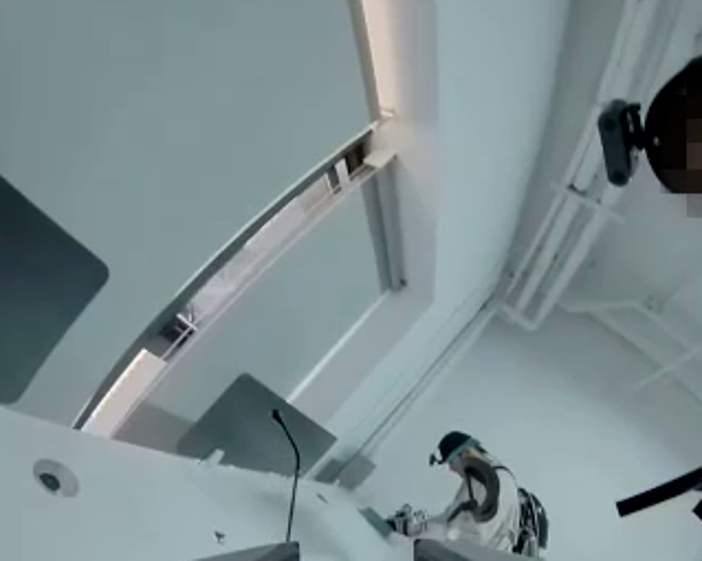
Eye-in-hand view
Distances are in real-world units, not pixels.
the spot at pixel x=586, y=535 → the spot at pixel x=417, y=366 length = 1.78 metres.
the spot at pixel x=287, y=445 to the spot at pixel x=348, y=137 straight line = 0.94 metres.
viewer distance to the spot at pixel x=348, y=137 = 0.90 metres.
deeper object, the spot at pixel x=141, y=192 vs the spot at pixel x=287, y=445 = The spot at pixel x=287, y=445.
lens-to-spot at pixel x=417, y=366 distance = 2.06 metres.
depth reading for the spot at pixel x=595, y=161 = 1.49 metres.
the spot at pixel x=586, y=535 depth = 1.52 metres.
